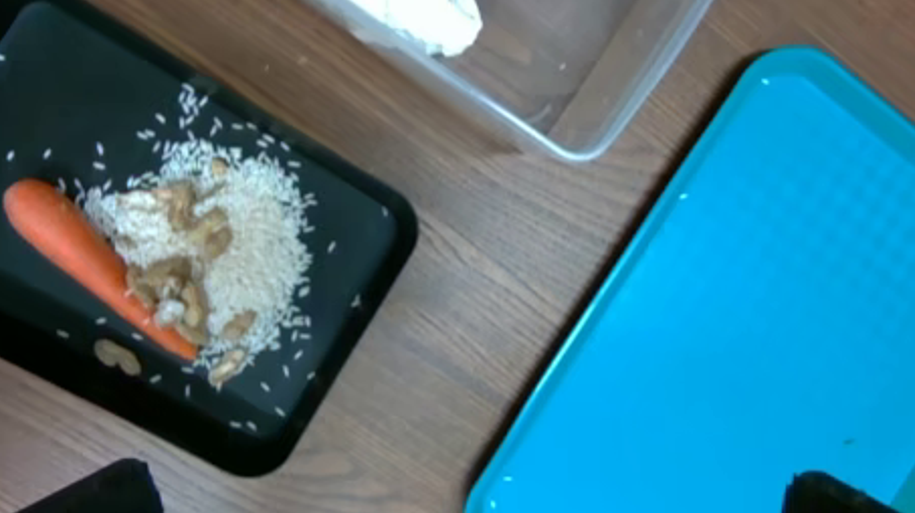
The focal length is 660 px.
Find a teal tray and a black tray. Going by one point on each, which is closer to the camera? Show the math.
Teal tray: pixel (808, 330), depth ≈ 46.6 cm
Black tray: pixel (33, 79), depth ≈ 37.0 cm
Compare the depths: 37.0 < 46.6
Answer: black tray
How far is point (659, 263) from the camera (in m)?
0.444
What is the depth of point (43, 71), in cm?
37.0
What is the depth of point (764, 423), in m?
0.465
